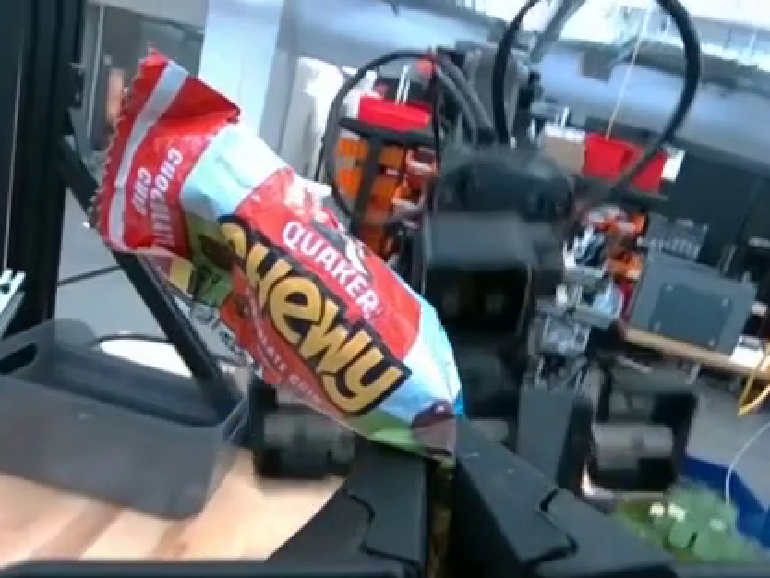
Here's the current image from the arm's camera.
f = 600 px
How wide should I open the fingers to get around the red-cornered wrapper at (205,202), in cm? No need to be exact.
3 centimeters.
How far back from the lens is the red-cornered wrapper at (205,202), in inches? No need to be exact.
3 inches.
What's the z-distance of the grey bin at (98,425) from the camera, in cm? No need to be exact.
41 centimeters.
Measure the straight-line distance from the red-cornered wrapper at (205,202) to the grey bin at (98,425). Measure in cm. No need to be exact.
37 centimeters.
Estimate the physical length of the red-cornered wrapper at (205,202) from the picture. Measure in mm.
67 millimeters.
